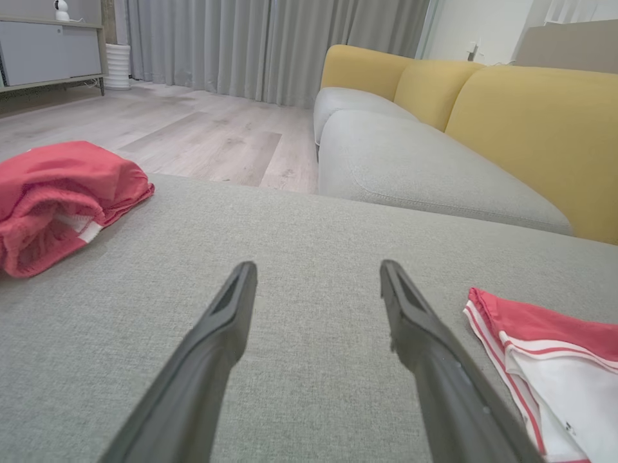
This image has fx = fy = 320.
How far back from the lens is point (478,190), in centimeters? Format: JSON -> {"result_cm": 71.8}
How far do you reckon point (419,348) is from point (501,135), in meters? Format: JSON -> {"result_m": 1.308}
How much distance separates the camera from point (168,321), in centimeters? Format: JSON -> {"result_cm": 22.8}
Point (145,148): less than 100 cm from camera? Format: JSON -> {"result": false}
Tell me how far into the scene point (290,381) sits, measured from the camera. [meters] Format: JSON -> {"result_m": 0.202}
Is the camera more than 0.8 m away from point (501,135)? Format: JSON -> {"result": true}
